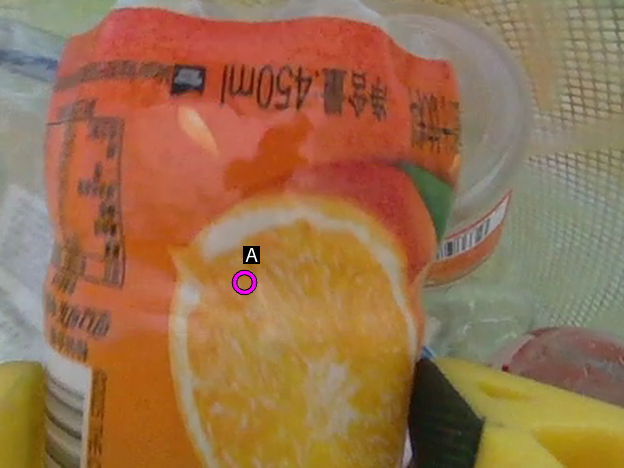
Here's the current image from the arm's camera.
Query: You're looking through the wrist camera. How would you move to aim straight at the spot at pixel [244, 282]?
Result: Right: 0.002 m, up: 0.023 m
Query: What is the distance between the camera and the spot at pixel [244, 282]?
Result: 0.079 m
